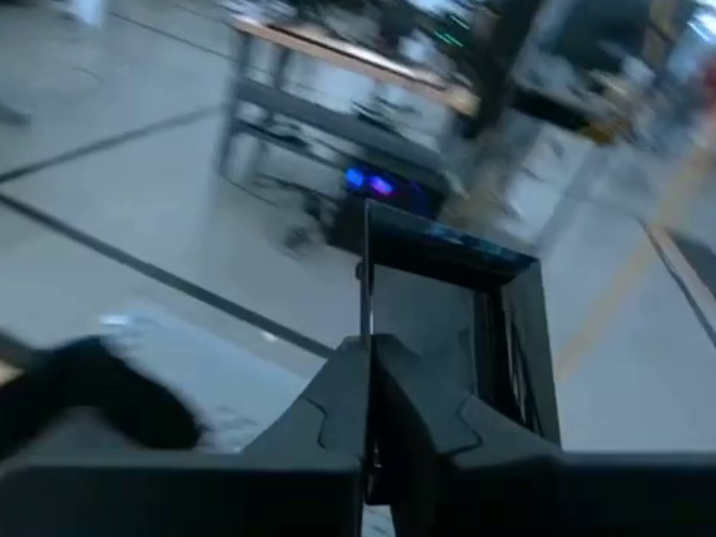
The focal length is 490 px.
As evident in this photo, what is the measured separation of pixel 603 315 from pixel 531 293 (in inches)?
121.19

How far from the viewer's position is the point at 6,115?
2.485m

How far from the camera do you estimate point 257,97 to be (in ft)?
8.389

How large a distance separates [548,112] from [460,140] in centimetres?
44.0

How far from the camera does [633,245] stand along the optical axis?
4108 millimetres

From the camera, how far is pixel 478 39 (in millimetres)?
2475

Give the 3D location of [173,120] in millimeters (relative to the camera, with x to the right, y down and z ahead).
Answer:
(-1251, -1006, 3178)

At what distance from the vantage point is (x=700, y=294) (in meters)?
3.681

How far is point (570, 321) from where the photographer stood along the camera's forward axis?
271.0 centimetres

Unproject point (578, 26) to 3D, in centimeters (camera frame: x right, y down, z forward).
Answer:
(98.2, -109.0, 225.4)

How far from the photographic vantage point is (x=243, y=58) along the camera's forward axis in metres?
2.525

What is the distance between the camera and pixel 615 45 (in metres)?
2.238

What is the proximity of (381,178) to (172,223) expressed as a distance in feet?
3.331

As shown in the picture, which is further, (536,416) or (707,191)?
(707,191)

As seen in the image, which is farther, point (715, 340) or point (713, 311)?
point (713, 311)

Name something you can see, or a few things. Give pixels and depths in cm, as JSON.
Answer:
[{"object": "square plate", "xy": [449, 336], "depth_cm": 13.2}]

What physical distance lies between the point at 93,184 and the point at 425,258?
8.219 feet

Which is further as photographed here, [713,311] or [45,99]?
[713,311]
